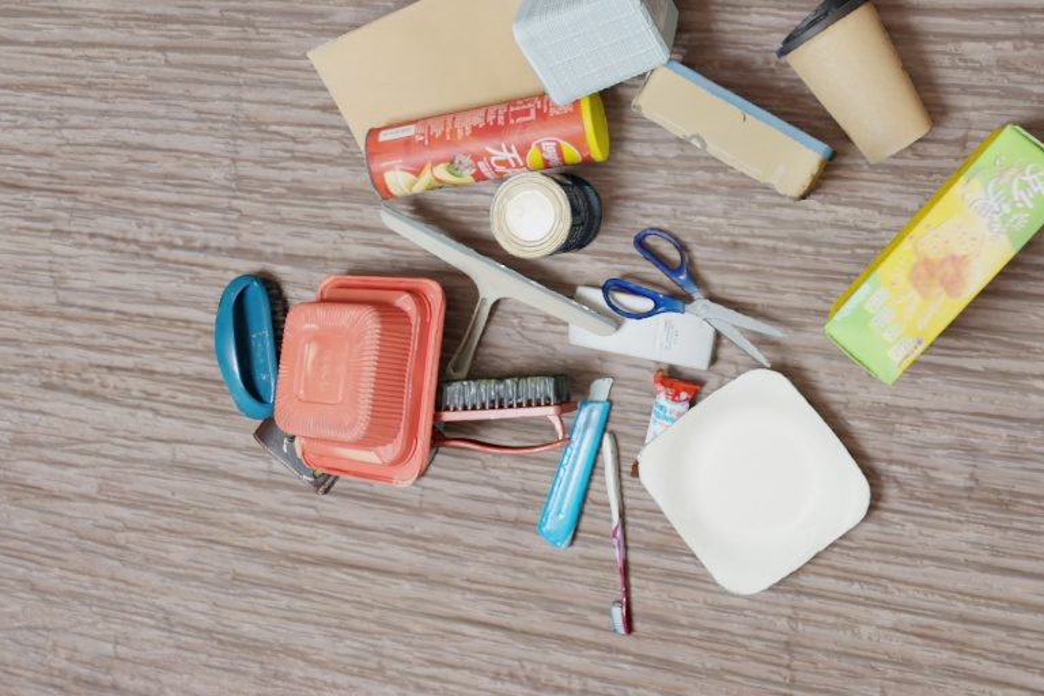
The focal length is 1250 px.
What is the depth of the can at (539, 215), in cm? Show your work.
Edge pixels: (489, 214), (602, 214)
Actual size parallel to the image plane ≈ 10.0 cm
Size in the image = 602 - 489 = 113 px
Depth = focal length × actual size / size in the image = 1250 × 10.0 / 113 = 110.6 cm
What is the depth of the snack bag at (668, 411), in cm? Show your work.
Edge pixels: (674, 378), (646, 446)
Actual size parallel to the image plane ≈ 6.7 cm
Size in the image = √((674 - 646)² + (446 - 378)²) = 74 px
Depth = focal length × actual size / size in the image = 1250 × 6.7 / 74 = 113.2 cm
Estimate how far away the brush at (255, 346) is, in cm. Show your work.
Edge pixels: (259, 275), (242, 413)
Actual size parallel to the image plane ≈ 13.5 cm
Size in the image = √((259 - 242)² + (413 - 275)²) = 139 px
Depth = focal length × actual size / size in the image = 1250 × 13.5 / 139 = 121.4 cm
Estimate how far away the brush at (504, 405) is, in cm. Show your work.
Edge pixels: (434, 412), (577, 406)
Actual size parallel to the image plane ≈ 12.8 cm
Size in the image = √((577 - 434)² + (412 - 406)²) = 143 px
Depth = focal length × actual size / size in the image = 1250 × 12.8 / 143 = 111.9 cm
